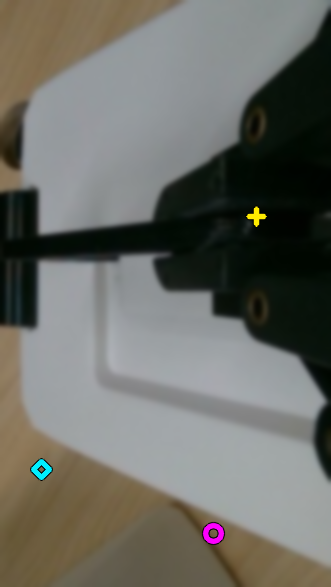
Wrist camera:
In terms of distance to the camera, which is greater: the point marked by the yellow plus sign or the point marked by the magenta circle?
The point marked by the magenta circle.
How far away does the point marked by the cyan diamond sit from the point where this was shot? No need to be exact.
31cm.
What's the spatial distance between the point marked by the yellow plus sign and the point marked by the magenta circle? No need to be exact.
22cm.
